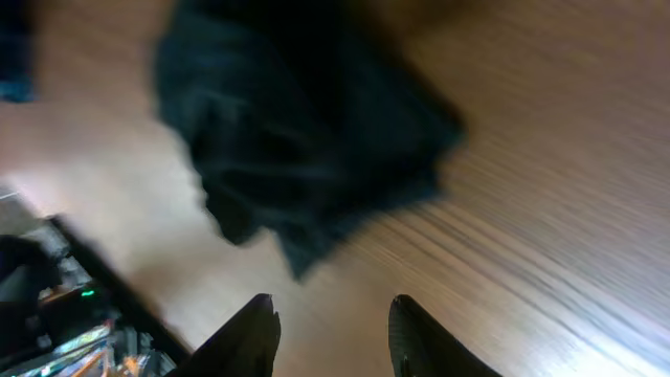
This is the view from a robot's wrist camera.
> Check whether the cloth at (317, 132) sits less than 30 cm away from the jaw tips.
yes
